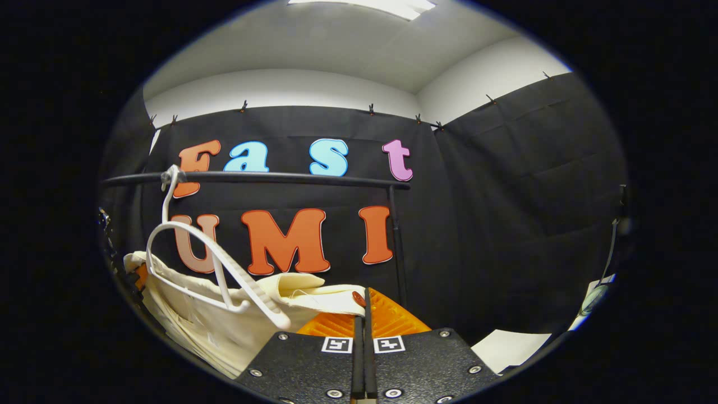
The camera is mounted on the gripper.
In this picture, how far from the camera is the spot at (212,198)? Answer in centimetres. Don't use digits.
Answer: Sixty-six centimetres
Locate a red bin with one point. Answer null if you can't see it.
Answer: null
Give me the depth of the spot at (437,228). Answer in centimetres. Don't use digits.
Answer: One hundred four centimetres
